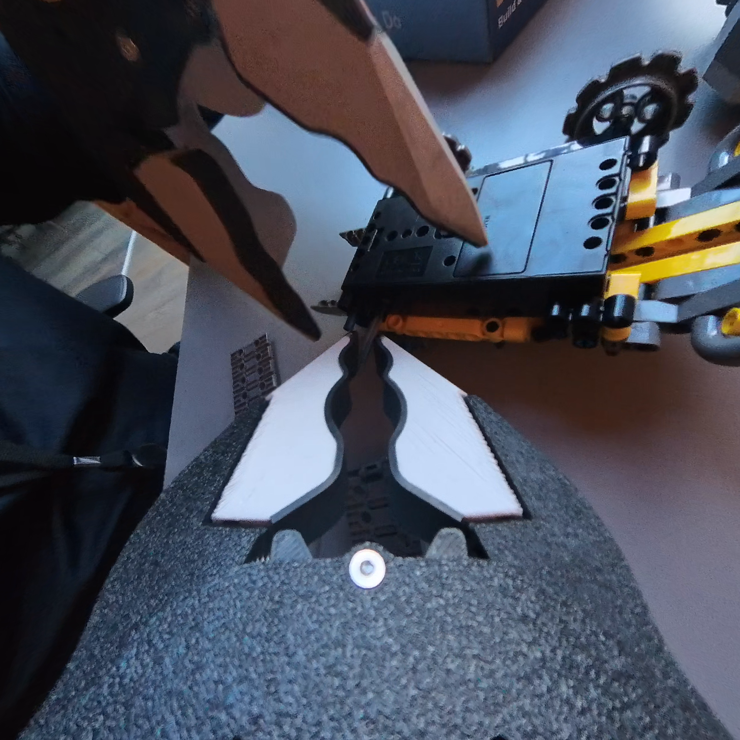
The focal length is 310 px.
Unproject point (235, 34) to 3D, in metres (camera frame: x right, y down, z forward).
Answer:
(-0.036, -0.089, 0.082)

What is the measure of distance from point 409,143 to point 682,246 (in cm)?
9.2

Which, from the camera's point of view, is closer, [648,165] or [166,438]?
[648,165]

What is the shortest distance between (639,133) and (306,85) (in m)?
0.11

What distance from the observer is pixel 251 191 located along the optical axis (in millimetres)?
148

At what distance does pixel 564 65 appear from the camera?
0.20 meters

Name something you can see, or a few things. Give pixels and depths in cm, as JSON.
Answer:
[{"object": "dark box", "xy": [444, 32], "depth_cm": 23.3}]

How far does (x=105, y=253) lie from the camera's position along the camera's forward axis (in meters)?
2.37

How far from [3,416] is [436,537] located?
30.9 cm

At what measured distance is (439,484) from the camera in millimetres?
70

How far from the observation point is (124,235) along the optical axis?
2.34 m

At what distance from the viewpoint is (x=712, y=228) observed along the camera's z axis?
0.09 m

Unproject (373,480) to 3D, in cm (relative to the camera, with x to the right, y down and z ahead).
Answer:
(0.2, 5.7, 16.1)

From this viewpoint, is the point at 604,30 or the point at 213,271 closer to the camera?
the point at 604,30

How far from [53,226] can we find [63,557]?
4.38 meters

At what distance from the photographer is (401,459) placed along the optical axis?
76 millimetres

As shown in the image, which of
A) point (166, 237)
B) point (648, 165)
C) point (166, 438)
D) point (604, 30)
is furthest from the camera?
point (166, 237)

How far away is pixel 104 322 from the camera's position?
31.3 cm
